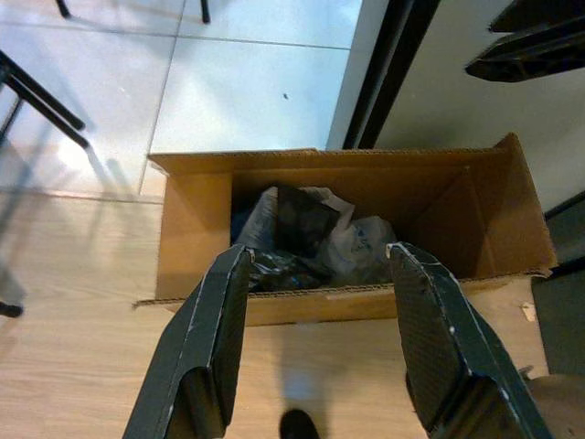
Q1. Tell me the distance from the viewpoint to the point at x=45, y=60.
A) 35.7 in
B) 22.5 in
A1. A) 35.7 in

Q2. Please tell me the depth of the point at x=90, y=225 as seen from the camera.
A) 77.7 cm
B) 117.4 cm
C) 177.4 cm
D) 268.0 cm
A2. A) 77.7 cm

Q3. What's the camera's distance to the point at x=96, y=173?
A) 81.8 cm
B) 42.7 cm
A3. A) 81.8 cm

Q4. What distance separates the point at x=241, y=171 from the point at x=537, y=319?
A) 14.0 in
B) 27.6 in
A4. B) 27.6 in

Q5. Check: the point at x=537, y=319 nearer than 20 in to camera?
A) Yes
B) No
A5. B) No

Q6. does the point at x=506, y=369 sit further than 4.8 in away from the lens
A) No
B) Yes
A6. A) No

